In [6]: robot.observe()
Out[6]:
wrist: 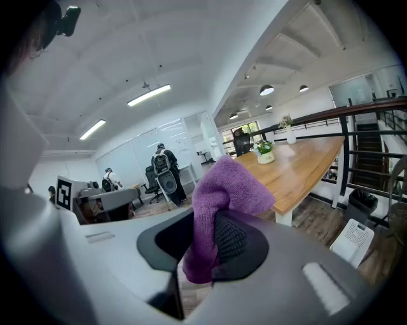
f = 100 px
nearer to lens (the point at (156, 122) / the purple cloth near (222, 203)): The purple cloth near (222, 203).
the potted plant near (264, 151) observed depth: 0.64 metres.
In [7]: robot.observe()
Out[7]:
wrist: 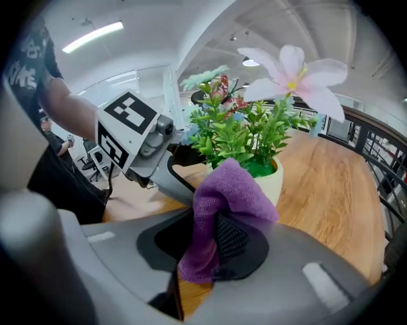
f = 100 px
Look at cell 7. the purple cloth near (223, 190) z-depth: 0.09 metres.
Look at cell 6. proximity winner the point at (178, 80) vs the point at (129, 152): The point at (178, 80).
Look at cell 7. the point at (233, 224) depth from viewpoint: 0.07 metres.
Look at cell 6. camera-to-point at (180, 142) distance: 3.42 metres.
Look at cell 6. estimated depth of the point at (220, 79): 1.93 metres.
